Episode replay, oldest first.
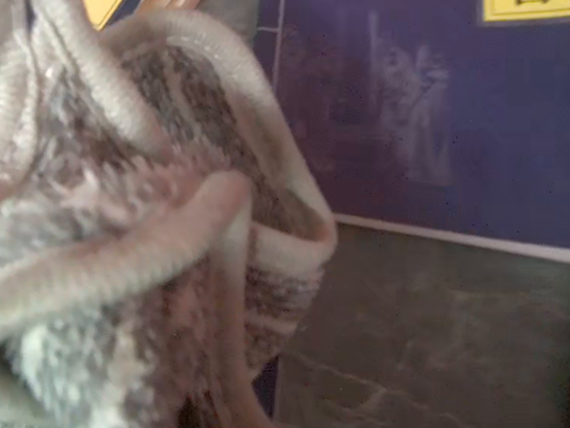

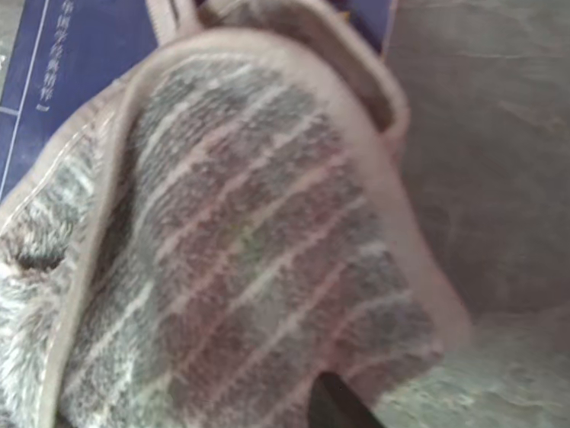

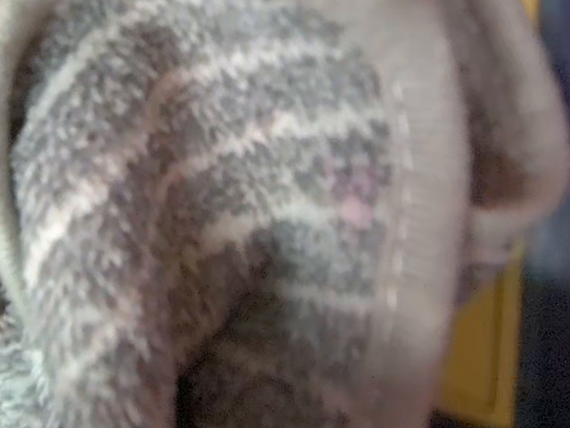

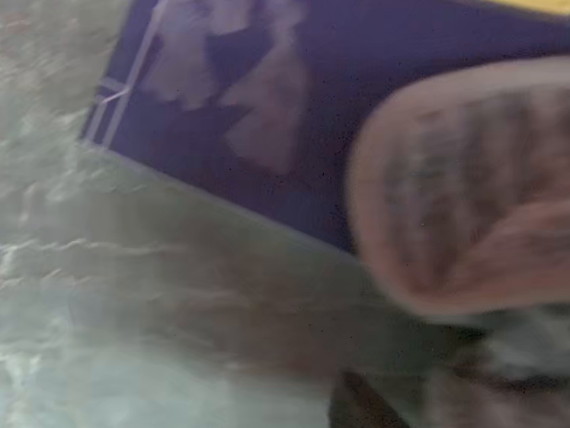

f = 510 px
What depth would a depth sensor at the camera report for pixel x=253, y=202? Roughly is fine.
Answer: 157 millimeters
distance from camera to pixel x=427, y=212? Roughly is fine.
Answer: 153 millimeters
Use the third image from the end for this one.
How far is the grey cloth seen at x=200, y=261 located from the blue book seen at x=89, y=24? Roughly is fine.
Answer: 95 millimeters
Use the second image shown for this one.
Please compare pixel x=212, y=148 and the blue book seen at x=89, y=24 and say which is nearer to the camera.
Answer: pixel x=212, y=148
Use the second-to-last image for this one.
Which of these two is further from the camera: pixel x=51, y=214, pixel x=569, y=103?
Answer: pixel x=569, y=103
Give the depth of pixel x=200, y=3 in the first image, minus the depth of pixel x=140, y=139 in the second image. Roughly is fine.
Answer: 85 millimeters
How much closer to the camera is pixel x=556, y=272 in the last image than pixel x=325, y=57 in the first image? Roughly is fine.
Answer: 90 millimeters
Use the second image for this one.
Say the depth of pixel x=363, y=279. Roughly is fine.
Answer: 149 millimeters
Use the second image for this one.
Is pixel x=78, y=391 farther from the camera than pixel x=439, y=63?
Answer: no
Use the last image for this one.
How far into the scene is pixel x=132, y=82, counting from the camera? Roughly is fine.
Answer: 154 millimeters
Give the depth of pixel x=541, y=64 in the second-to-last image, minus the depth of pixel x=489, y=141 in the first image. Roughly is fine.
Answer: -130 millimeters
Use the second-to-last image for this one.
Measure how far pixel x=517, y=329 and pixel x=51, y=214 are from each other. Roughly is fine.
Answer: 71 millimeters
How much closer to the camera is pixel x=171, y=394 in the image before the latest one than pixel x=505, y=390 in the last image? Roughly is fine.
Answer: 80 millimeters
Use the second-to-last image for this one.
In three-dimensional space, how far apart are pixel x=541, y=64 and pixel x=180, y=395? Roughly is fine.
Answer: 71 millimeters
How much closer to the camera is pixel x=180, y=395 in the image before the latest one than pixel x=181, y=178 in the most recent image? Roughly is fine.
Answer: 71 millimeters
